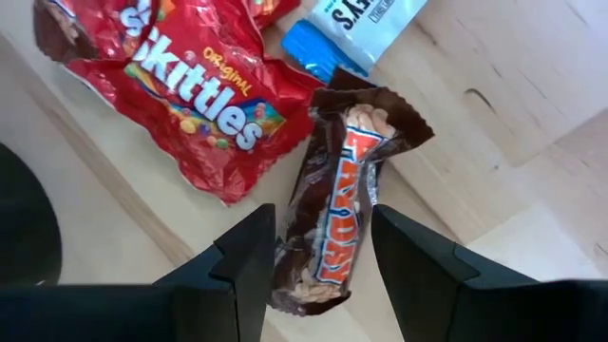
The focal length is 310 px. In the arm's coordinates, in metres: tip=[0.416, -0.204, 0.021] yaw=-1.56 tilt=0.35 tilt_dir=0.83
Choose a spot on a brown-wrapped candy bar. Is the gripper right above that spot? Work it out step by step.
Brown-wrapped candy bar: at (370, 127)
Spot straight below the gripper: (332, 221)
Error right in the picture ≈ 0.013 m
Error up in the picture ≈ 0.033 m
Picture right, in the arm's axes = (cos(yaw), sin(yaw)) = (cos(-1.56), sin(-1.56)) = (0.011, -1.000)
Picture up, in the arm's axes = (-sin(yaw), cos(yaw)) = (1.000, 0.011)
Move = error right · picture right + error up · picture up = 0.013 · (0.011, -1.000) + 0.033 · (1.000, 0.011) = (0.033, -0.013) m
New position = tip + move = (0.416, -0.204) + (0.033, -0.013) = (0.449, -0.217) m
Distance to move = √(0.033² + (-0.013)²) = 0.035 m
Lined up (within 0.02 m)? 0.035 ≥ 0.02, so no
